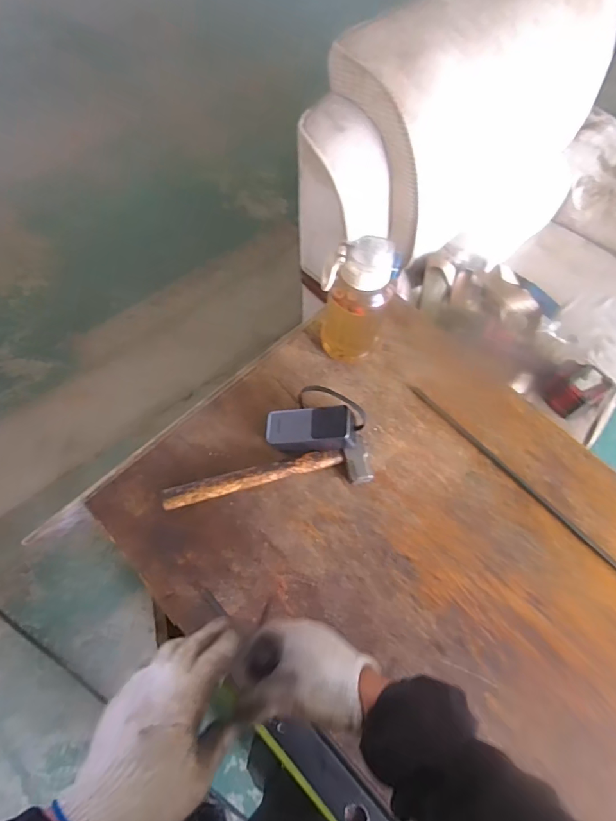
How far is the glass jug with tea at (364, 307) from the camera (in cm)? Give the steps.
Endpoints: (374, 236), (342, 361)
Real size: about 19.9 cm
Size in pixels = sqrt((374 - 342)^2 + (361 - 236)^2) = 129 px
Focal length: about 460 px
Depth = focal length * real size / size in pixels = 460 * 19.9 / 129 = 71.0 cm
